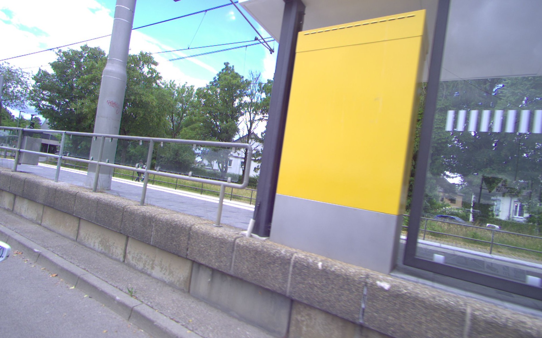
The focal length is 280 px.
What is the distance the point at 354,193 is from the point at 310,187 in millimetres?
399

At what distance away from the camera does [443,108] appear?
2051 mm

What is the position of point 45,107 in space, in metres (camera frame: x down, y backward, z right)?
(-7.45, -31.17, -25.39)

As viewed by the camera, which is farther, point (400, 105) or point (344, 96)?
point (344, 96)

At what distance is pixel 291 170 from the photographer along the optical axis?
2.64 meters

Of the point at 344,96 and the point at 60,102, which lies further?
the point at 60,102

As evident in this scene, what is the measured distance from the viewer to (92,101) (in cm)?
2898

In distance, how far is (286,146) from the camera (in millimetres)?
2672

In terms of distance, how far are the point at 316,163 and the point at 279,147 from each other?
0.43 metres

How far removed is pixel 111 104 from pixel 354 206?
14.3 ft

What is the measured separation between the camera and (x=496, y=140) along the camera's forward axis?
1697cm

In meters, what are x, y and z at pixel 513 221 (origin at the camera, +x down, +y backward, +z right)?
(5.29, -34.00, 29.45)

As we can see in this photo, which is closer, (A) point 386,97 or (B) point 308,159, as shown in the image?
(A) point 386,97

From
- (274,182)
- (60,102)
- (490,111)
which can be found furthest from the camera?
(60,102)

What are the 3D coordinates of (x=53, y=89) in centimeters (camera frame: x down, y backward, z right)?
(-924, -3056, -2398)

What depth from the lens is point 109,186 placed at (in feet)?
15.5

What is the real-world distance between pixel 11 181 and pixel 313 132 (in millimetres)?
5866

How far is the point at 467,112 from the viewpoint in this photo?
203 centimetres

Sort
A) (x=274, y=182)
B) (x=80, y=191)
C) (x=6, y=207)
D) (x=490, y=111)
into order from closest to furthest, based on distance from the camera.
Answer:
(x=490, y=111)
(x=274, y=182)
(x=80, y=191)
(x=6, y=207)

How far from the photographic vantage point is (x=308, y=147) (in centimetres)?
257

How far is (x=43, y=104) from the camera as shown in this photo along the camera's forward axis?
31299mm

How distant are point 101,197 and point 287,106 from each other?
10.1 feet

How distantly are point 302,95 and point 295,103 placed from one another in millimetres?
101
